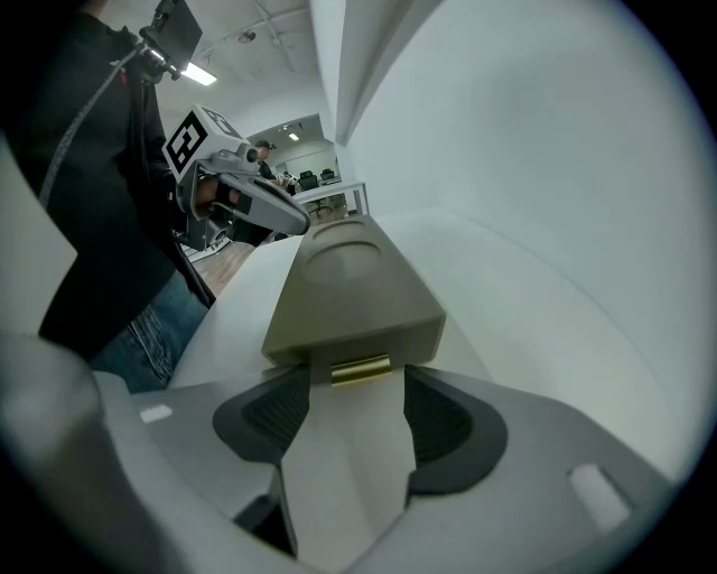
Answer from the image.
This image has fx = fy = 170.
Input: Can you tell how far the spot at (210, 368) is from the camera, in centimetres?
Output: 16.4
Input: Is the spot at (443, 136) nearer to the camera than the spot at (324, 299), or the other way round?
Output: spot at (324, 299)
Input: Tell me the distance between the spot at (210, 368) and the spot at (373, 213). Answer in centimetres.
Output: 177.3
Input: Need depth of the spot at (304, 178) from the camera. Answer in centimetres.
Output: 345.7
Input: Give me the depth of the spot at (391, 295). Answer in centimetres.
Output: 11.6
